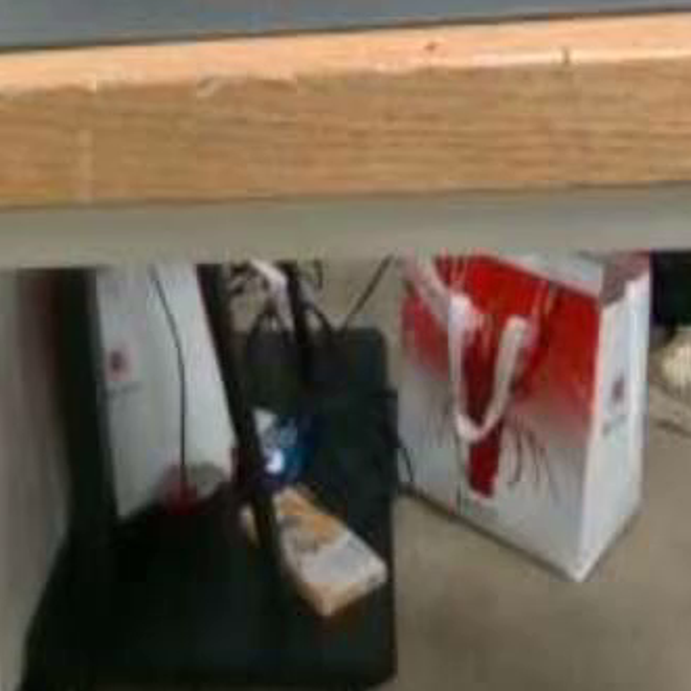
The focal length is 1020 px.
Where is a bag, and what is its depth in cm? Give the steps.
Location: (522, 350)
Edges: (400, 417), (643, 417)
Apparent size = 643 - 400 = 243 px
True size: about 32.3 cm
Distance = focal length * true size / apparent size = 1020 * 32.3 / 243 = 135.6 cm
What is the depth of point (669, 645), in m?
1.186
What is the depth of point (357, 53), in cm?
21.4
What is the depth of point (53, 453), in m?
1.246
